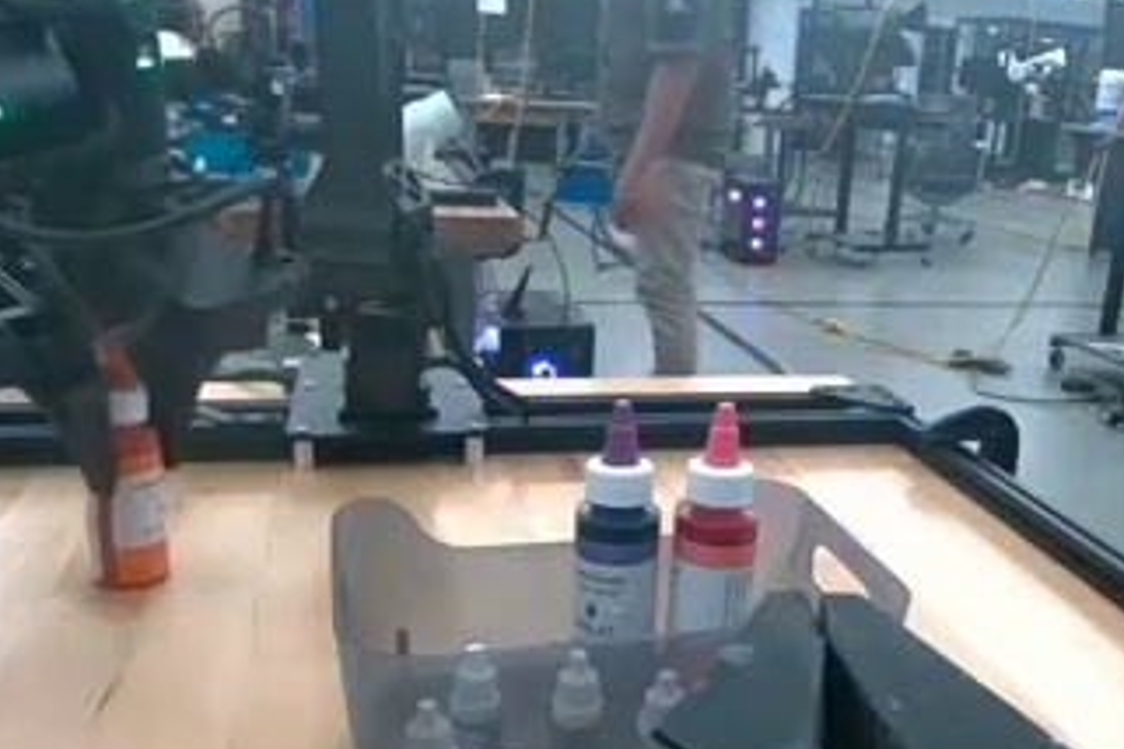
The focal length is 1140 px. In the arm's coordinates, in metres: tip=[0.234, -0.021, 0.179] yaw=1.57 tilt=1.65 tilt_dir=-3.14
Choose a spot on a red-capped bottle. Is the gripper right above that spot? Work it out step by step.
Red-capped bottle: at (716, 530)
Going straight down, the gripper lands: below the image
Offset right in the image ≈ 0.002 m
Offset up in the image ≈ 0.348 m
Image right, in the arm's axes = (cos(yaw), sin(yaw)) = (cos(1.57), sin(1.57)) = (0.001, 1.000)
Image up, in the arm's axes = (-sin(yaw), cos(yaw)) = (-1.000, 0.001)
Move = offset right × image right + offset up × image up = 0.002 × (0.001, 1.000) + 0.348 × (-1.000, 0.001) = (-0.348, 0.002) m
Goal = tip + move = (0.234, -0.021) + (-0.348, 0.002) = (-0.114, -0.019) m
Distance to move = √((-0.348)² + 0.002²) = 0.348 m
Lined up (within 0.02 m)? 0.348 ≥ 0.02, so no
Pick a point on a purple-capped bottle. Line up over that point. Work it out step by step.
Purple-capped bottle: at (621, 544)
Going straight down, the gripper lands: below the image
Offset right in the image ≈ -0.037 m
Offset up in the image ≈ 0.345 m
Image right, in the arm's axes = (cos(yaw), sin(yaw)) = (cos(1.57), sin(1.57)) = (0.001, 1.000)
Image up, in the arm's axes = (-sin(yaw), cos(yaw)) = (-1.000, 0.001)
Move = offset right × image right + offset up × image up = -0.037 × (0.001, 1.000) + 0.345 × (-1.000, 0.001) = (-0.345, -0.037) m
Goal = tip + move = (0.234, -0.021) + (-0.345, -0.037) = (-0.111, -0.058) m
Distance to move = √((-0.345)² + (-0.037)²) = 0.347 m
Lined up before moving (within 0.02 m)? 0.347 ≥ 0.02, so no
